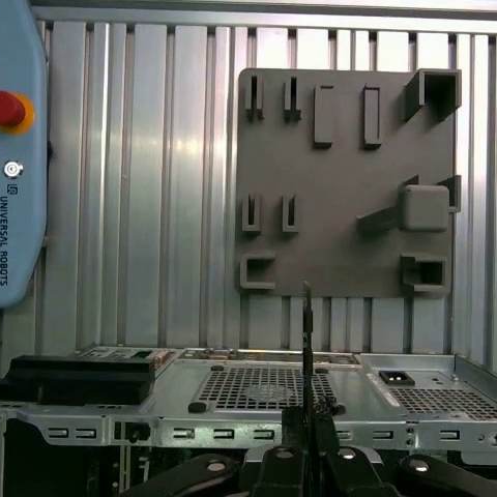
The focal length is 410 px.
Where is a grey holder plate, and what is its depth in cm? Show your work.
Position in the image: (347, 192)
Edge pixels: (347, 71), (347, 296)
Span in the image = 296 - 71 = 225 px
Physical span ≈ 21.5 cm
Depth = focal length × physical span / span in the image = 410 × 21.5 / 225 = 39.2 cm
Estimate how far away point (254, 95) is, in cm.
37.6
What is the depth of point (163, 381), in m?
0.287
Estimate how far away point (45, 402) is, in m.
0.239
